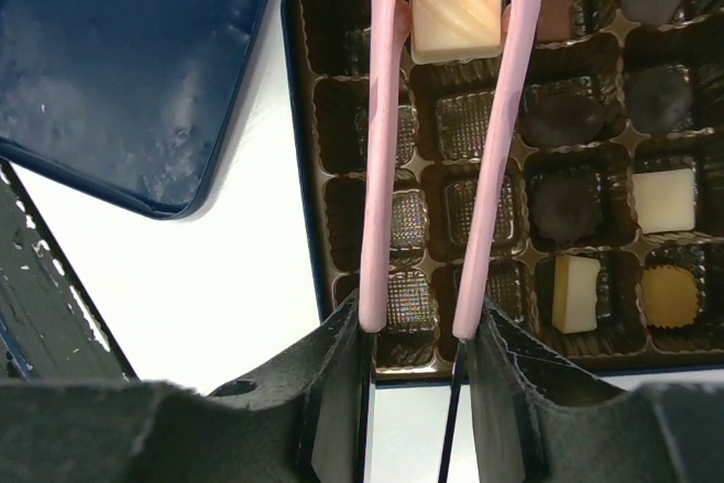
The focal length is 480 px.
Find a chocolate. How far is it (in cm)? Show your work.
Position in the image: (658, 92)
Edge pixels: (626, 106), (691, 94)
Apparent span = sqrt((691 - 626)**2 + (106 - 94)**2) = 66 px
Actual span ~ 2.7 cm
Depth = focal length * actual span / apparent span = 480 * 2.7 / 66 = 19.6 cm
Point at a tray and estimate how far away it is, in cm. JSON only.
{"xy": [713, 44], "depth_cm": 18.2}
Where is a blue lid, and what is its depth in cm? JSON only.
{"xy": [105, 59], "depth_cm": 27.7}
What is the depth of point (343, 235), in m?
0.211
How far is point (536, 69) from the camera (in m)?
0.205
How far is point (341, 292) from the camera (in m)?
0.206
